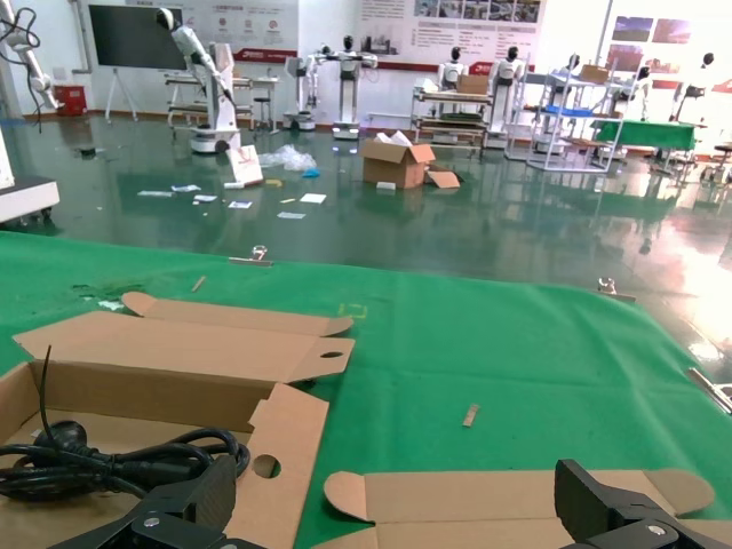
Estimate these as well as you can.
As seen in the photo, which lies farther from the camera: the surface at (520, 331) or the surface at (168, 79)? -> the surface at (168, 79)
As seen in the photo, which lies farther from the camera: the surface at (515, 273) or the surface at (602, 173)? -> the surface at (602, 173)
As seen in the photo, which lies farther from the camera: the surface at (607, 135) or the surface at (594, 436)? -> the surface at (607, 135)
Depth estimate for the surface at (390, 422), please. -> 43 cm
Q: distance between the surface at (602, 173) and the surface at (390, 422)? -> 535 cm
Between the surface at (515, 273) and the surface at (168, 79), how far is it? -> 473 cm
